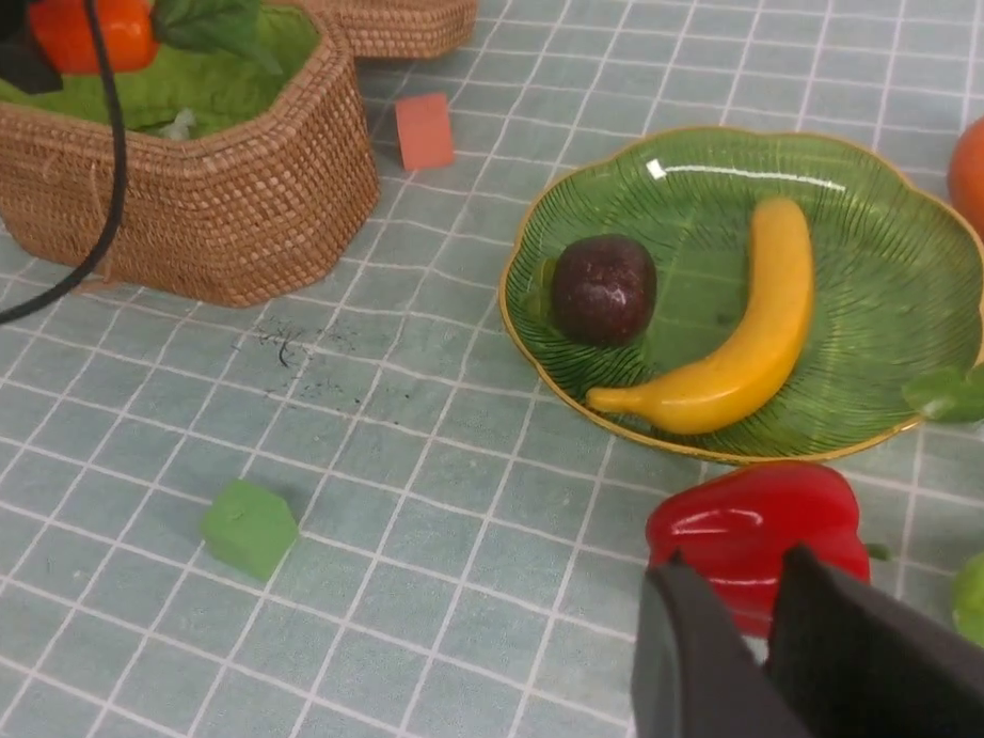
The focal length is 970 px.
the green block at x=250, y=524 width: 5 cm
the pepper at x=754, y=522 distance to camera: 41 cm
the green block at x=250, y=524 camera depth: 50 cm
